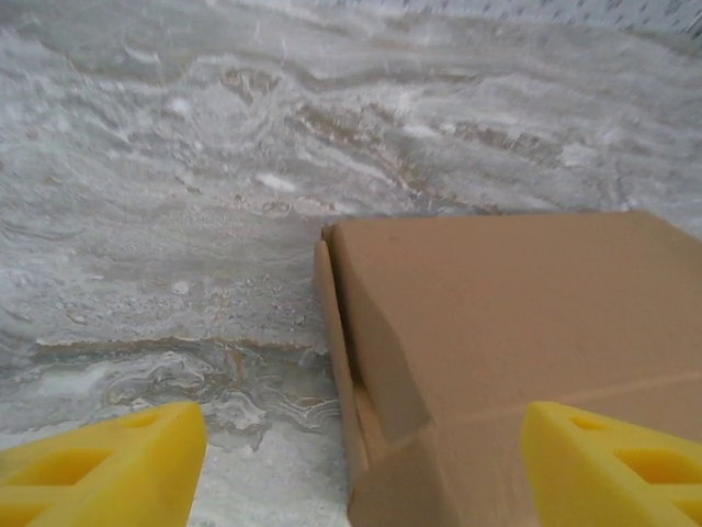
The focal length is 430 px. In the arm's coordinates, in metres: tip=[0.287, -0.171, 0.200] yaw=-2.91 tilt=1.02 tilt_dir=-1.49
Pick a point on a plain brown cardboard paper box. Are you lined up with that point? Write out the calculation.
Plain brown cardboard paper box: pixel (464, 318)
Where the gripper would land if lowered vertically: (289, 491)
Error right in the image ≈ 0.071 m
Error up in the image ≈ 0.071 m
Image right, in the arm's axes = (cos(yaw), sin(yaw)) = (cos(-2.91), sin(-2.91)) = (-0.973, -0.230)
Image up, in the arm's axes = (-sin(yaw), cos(yaw)) = (0.230, -0.973)
Move = error right · image right + error up · image up = 0.071 · (-0.973, -0.230) + 0.071 · (0.230, -0.973) = (-0.053, -0.085) m
Goal = tip + move = (0.287, -0.171) + (-0.053, -0.085) = (0.234, -0.256) m
Length of the move = √((-0.053)² + (-0.085)²) = 0.100 m
Lined up (within 0.02 m)? 0.100 ≥ 0.02, so no
